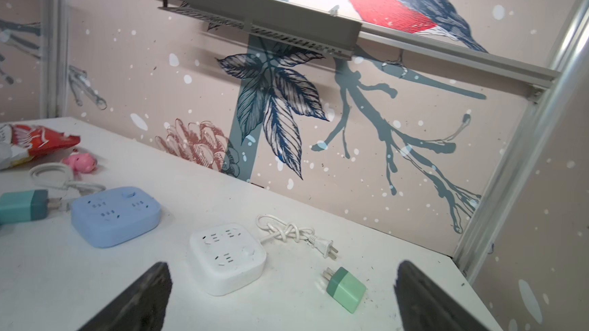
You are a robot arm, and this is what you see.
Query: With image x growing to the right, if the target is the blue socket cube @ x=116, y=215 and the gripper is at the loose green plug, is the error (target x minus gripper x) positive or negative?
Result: negative
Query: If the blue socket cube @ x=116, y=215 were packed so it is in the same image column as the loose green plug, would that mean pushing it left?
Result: no
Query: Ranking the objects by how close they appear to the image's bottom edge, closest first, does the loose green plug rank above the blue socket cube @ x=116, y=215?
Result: yes
